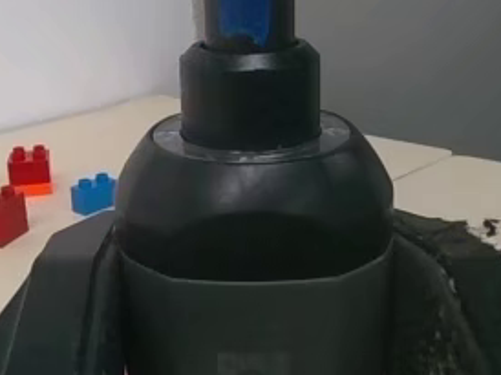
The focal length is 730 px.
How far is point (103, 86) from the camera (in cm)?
82.9
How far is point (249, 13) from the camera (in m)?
0.078
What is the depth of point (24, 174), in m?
0.558
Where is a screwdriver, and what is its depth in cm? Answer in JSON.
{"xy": [247, 332], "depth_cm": 7.8}
